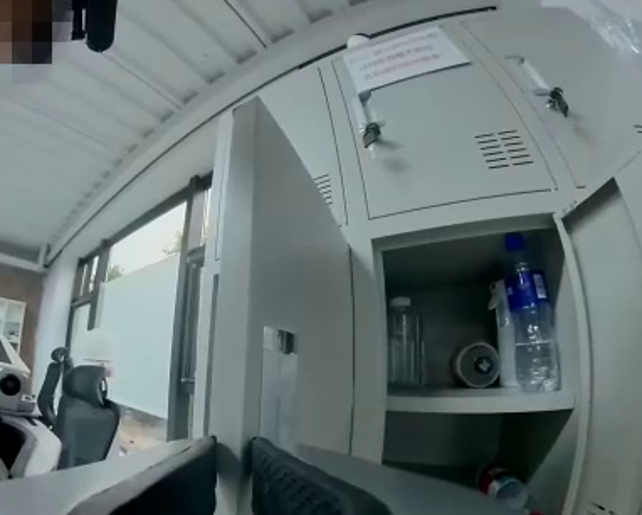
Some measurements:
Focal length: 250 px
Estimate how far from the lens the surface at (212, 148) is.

roughly 1.72 metres

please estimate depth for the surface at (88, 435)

roughly 0.57 metres

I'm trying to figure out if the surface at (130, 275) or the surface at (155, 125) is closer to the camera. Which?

the surface at (155, 125)

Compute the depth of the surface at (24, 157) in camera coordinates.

roughly 1.31 metres

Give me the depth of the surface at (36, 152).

roughly 1.35 metres

